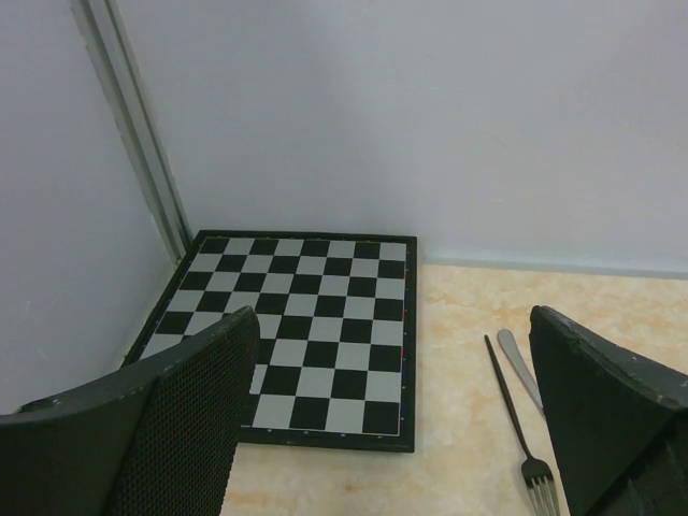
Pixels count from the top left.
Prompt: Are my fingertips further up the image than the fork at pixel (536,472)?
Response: Yes.

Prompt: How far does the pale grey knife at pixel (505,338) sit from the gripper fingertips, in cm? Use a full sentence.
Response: The distance separating the pale grey knife at pixel (505,338) from the fingertips is 44.0 centimetres.

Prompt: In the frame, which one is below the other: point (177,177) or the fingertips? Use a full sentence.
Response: In the frame, the fingertips are below point (177,177).

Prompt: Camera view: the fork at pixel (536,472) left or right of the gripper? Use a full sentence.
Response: Measured against the claw, the fork at pixel (536,472) lies right.

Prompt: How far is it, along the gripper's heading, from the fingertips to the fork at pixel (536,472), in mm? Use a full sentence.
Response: The remaining forward travel before the fingers are even with the fork at pixel (536,472) is 43 millimetres.

